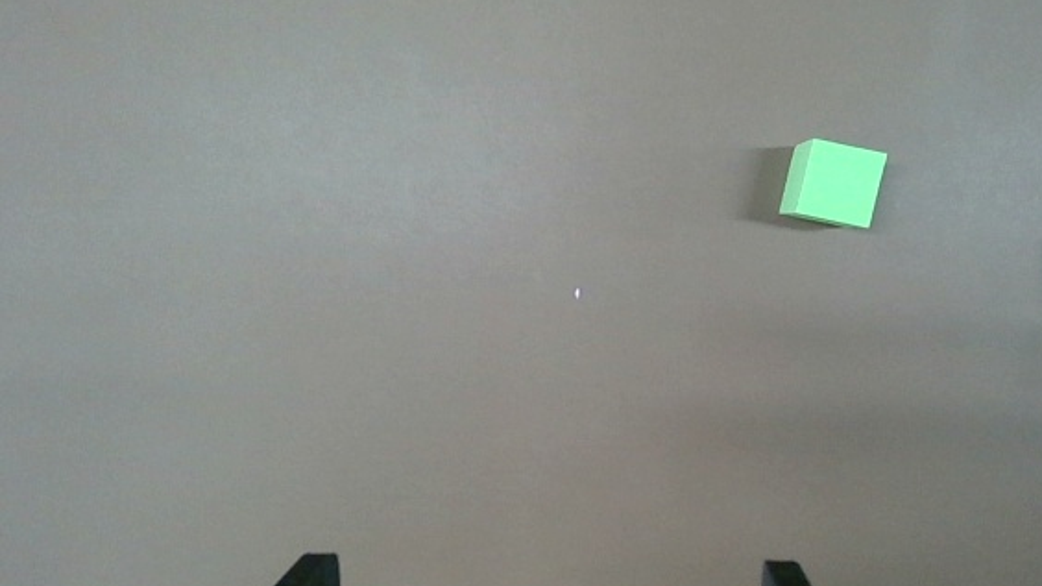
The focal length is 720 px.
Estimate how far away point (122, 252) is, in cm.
64.5
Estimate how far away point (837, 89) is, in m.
0.620
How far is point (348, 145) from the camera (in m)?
0.630
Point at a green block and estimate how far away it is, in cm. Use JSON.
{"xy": [836, 178], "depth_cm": 57.2}
